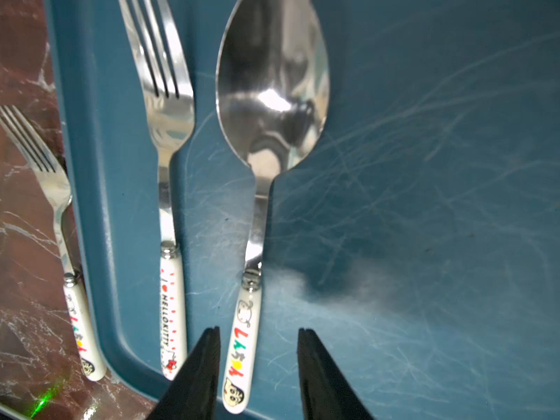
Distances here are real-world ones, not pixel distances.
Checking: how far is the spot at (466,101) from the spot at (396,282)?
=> 6.4 centimeters
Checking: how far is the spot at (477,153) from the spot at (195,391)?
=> 10.8 centimeters
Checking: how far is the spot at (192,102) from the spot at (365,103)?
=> 6.3 centimeters
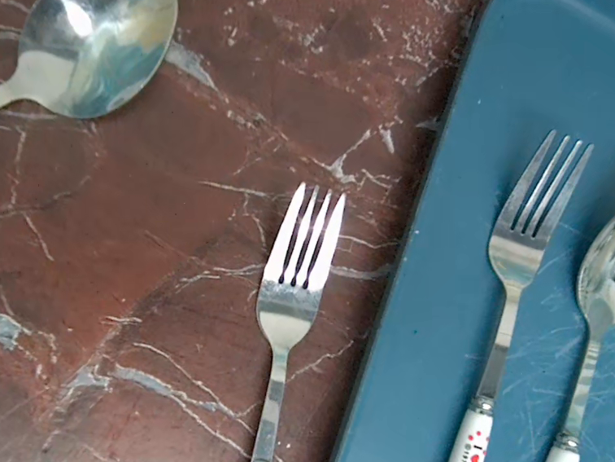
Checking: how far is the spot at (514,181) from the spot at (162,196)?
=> 13.5 centimeters
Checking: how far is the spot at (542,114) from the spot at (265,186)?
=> 11.2 centimeters
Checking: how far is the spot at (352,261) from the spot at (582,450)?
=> 12.3 centimeters
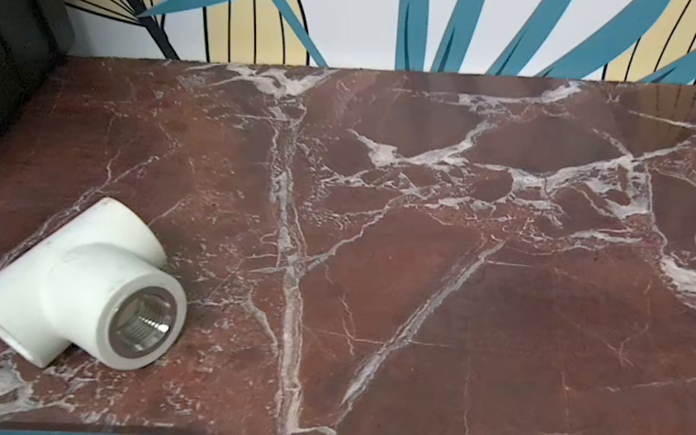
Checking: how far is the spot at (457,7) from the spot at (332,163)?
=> 16.1 centimeters
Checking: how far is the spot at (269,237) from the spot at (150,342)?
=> 7.6 centimeters
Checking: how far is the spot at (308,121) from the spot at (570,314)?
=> 20.2 centimeters
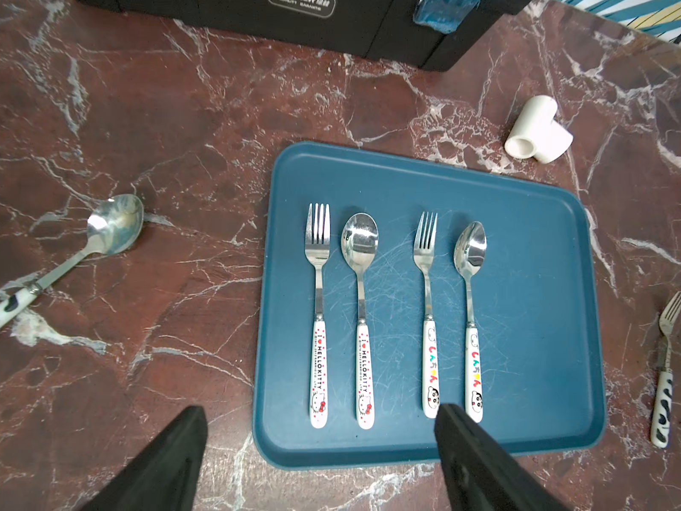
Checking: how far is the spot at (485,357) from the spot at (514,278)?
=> 9.0 centimeters
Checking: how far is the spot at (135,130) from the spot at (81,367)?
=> 18.7 centimeters
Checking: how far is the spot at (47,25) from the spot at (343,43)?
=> 26.5 centimeters
